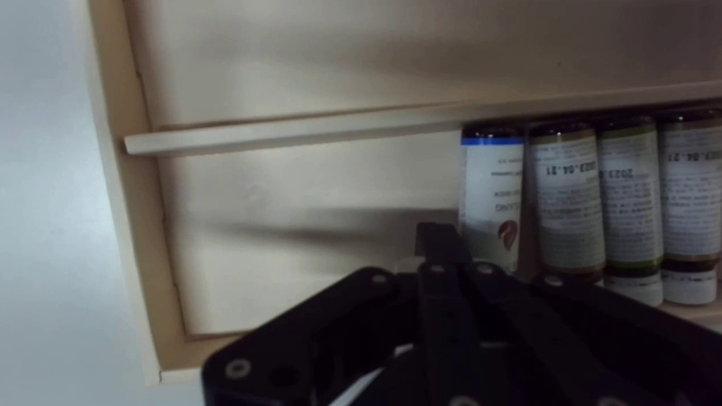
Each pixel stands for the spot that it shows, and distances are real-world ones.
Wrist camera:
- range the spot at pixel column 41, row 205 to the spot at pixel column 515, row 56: 0.208 m
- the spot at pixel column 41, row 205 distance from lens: 0.176 m
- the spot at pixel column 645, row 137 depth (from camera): 0.160 m
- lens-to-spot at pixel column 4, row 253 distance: 0.178 m
